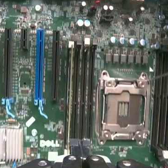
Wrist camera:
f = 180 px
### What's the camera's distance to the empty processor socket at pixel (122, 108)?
25.4cm.

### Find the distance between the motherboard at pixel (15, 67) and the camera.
23.4cm.

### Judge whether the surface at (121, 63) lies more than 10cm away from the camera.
Yes.

